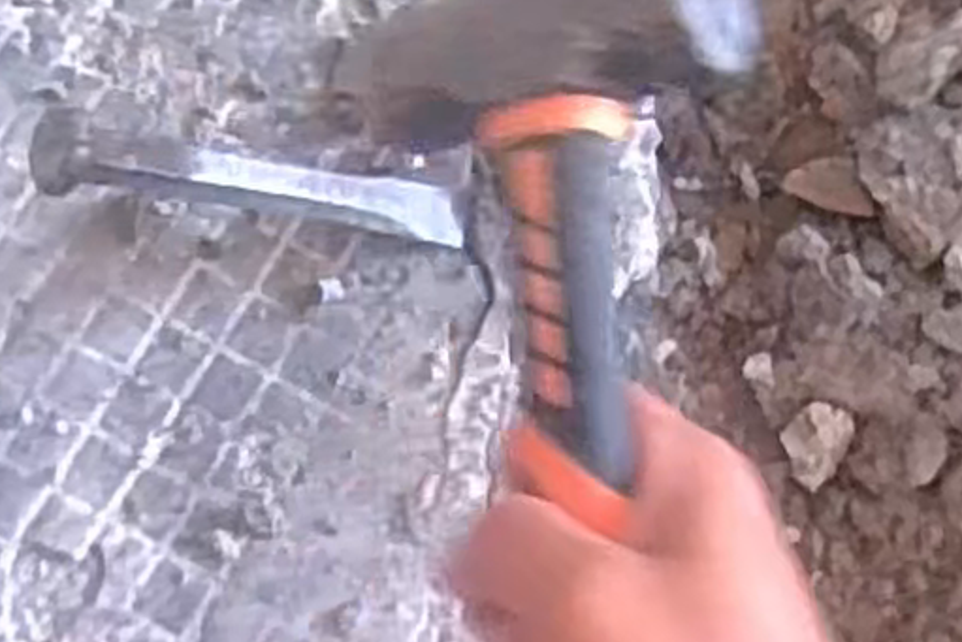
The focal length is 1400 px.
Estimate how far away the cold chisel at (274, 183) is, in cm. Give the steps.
Edge pixels: (29, 147), (461, 208)
True size ≈ 14.1 cm
Apparent size = sqrt((461 - 29)^2 + (208 - 147)^2) = 436 px
Distance = focal length * true size / apparent size = 1400 * 14.1 / 436 = 45.3 cm
